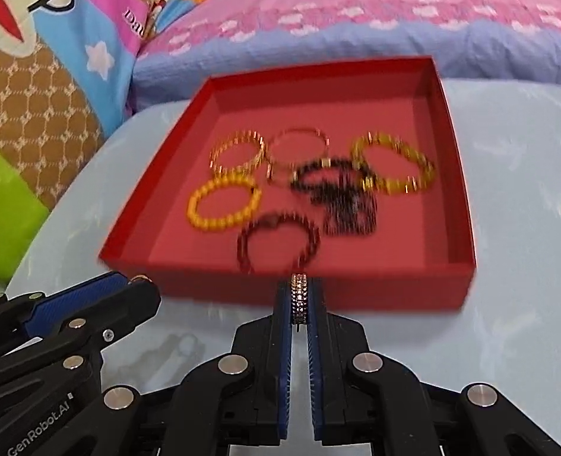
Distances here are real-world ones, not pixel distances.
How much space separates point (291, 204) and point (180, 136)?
5.15 inches

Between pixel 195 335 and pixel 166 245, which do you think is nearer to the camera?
pixel 195 335

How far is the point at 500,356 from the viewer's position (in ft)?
0.573

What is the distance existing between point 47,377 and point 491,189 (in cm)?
28.8

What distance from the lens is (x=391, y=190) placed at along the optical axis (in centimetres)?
27.1

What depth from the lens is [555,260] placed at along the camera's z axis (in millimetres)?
196

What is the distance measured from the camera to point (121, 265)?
233mm

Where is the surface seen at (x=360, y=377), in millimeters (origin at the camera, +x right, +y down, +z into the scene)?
(17, 34, 76)

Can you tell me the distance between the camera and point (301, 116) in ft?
1.199

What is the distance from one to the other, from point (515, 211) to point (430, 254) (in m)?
0.078

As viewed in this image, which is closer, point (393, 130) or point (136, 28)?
point (393, 130)

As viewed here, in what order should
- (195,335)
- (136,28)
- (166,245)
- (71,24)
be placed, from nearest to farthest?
1. (195,335)
2. (166,245)
3. (71,24)
4. (136,28)

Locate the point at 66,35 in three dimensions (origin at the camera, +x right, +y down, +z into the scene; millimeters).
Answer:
(-292, -250, 383)

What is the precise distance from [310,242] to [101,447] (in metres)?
0.216

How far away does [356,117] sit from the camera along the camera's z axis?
1.121 feet

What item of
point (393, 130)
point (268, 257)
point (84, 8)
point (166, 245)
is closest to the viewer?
point (268, 257)

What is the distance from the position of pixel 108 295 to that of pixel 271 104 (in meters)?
0.305

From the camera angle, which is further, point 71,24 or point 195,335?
point 71,24

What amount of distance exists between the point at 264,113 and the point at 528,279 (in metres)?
0.304

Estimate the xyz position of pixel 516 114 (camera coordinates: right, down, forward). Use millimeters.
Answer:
(227, -106, 290)

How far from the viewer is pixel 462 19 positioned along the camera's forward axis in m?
0.372

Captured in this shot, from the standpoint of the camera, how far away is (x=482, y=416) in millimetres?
59

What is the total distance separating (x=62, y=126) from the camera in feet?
1.288
